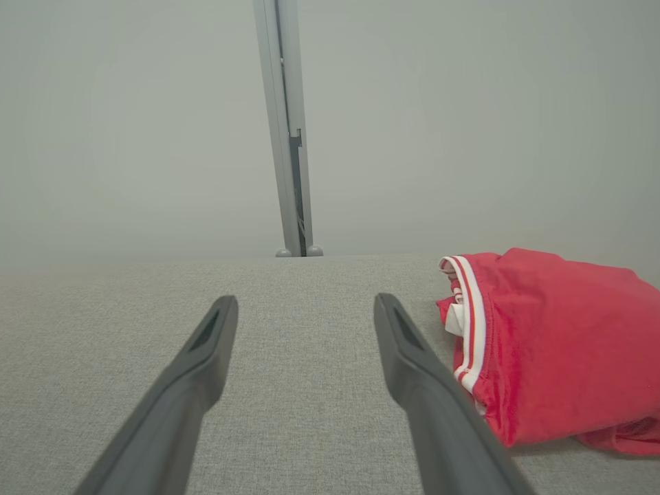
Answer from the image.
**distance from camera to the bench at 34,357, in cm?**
30.3 cm

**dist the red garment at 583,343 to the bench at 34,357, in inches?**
18.7 in

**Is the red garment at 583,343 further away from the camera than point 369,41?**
no

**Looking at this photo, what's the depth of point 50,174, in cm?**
72.2 cm

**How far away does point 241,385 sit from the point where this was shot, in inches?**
10.7 in

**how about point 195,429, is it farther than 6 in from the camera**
no

